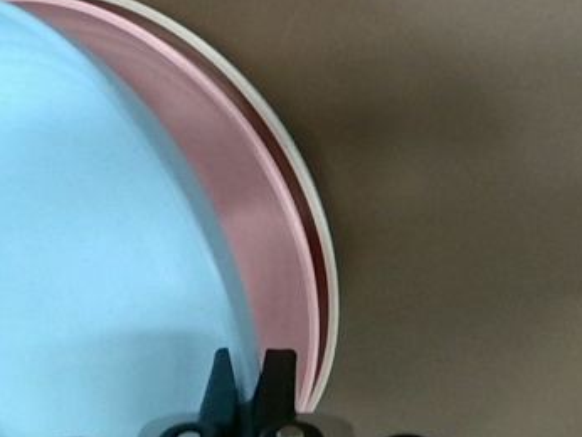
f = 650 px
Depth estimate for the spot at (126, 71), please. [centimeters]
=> I'd say 19.2 centimeters.
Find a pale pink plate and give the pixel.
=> (244, 197)
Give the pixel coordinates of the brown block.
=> I don't see the brown block anywhere in the frame.
